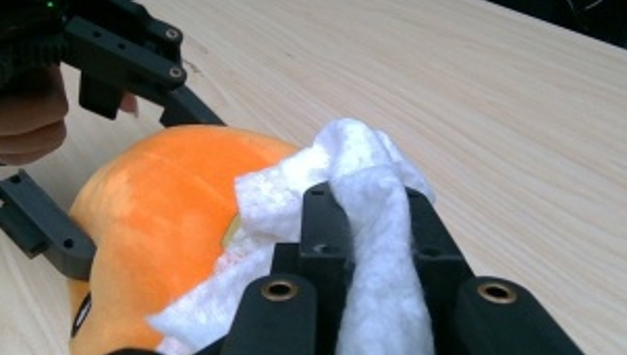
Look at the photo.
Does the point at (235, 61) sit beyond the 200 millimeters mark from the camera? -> yes
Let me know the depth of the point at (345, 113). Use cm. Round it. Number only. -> 35
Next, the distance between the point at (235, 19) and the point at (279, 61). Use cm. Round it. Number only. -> 11
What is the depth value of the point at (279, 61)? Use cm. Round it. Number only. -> 42
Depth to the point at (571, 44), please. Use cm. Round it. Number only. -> 44
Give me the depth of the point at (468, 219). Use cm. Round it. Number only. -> 27
